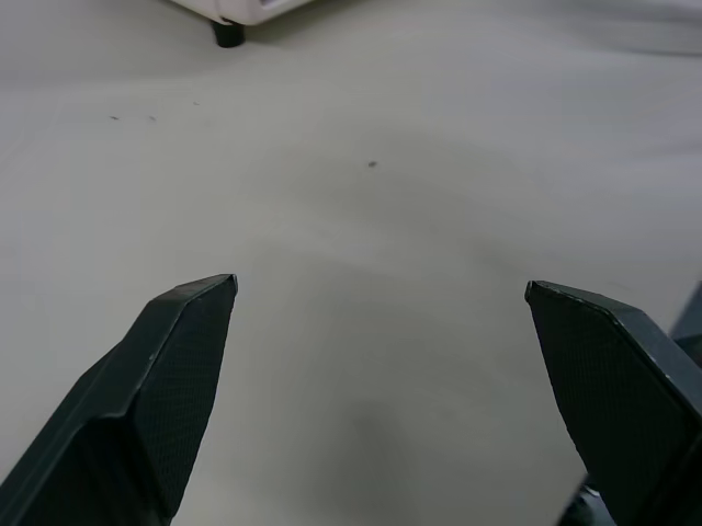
Input: What's the distance from my viewpoint to the surface at x=205, y=328?
Output: about 81 millimeters
Input: What's the 3D distance the surface at x=173, y=323 to the surface at x=142, y=480?
Output: about 23 millimeters
Input: Compute the depth of the surface at x=173, y=323 in camera coordinates.
Output: about 68 millimeters
Input: Do you think the surface at x=142, y=480 or the surface at x=570, y=334 is closer to the camera?
Output: the surface at x=142, y=480
Input: Based on this photo, what's the distance between the surface at x=570, y=334 and the surface at x=691, y=381?
Output: about 23 millimeters
Input: Work out how far the surface at x=187, y=335 is from the camera's viewpoint.
Output: about 72 millimeters
Input: distance camera the surface at x=691, y=381
Output: about 61 millimeters
